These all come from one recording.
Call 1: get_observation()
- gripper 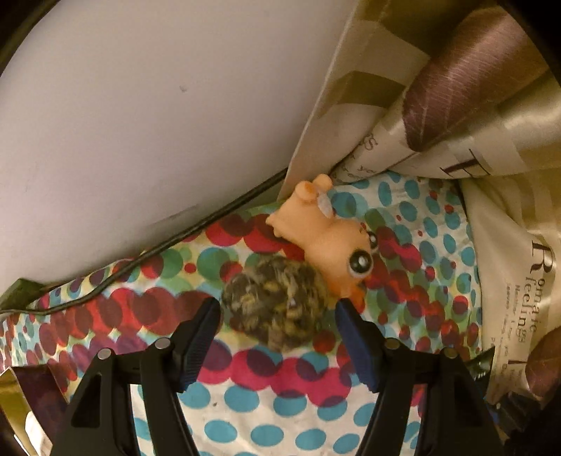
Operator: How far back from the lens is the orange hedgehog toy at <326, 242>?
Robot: 4.7 in
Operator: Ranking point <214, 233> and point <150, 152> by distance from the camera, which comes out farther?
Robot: Point <214, 233>
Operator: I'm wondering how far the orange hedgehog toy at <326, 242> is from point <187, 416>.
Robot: 6.2 in
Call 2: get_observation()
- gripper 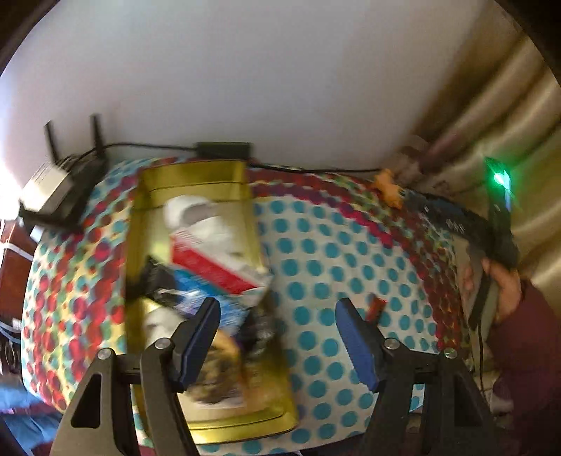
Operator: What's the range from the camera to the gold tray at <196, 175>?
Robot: 11.5 in
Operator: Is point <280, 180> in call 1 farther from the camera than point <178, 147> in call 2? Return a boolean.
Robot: False
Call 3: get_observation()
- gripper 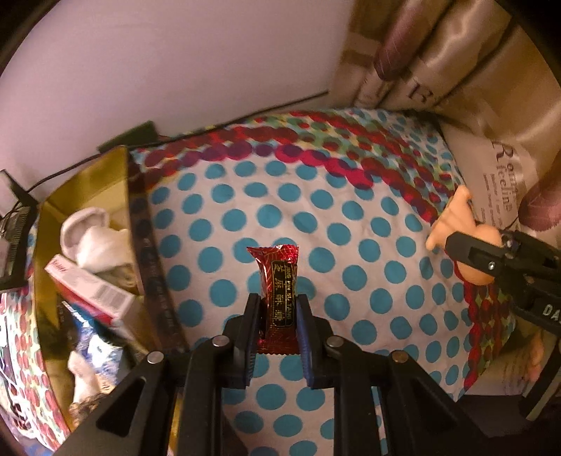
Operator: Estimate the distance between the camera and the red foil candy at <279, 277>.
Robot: 4.5 in
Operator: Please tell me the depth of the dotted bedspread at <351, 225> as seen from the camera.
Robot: 8.1 in
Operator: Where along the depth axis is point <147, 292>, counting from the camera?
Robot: 4.9 in
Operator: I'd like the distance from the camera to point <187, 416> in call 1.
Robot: 4.2 in
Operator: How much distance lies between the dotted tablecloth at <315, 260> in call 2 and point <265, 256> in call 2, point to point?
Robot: 2.8 in
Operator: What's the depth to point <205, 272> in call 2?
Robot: 7.7 in
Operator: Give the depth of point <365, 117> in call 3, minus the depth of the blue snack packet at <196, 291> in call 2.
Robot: 3.4 in
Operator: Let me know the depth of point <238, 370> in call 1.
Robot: 4.9 in
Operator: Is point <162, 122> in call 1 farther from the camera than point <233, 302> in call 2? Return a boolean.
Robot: False
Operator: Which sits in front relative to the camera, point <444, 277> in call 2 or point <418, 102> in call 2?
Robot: Point <418, 102> in call 2
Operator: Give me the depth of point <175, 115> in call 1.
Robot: 2.9 in
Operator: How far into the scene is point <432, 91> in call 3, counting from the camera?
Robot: 7.8 in
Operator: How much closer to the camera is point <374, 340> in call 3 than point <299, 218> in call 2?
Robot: 6.4 in
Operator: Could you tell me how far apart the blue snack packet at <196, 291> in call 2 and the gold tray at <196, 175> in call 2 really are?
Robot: 7.0 in
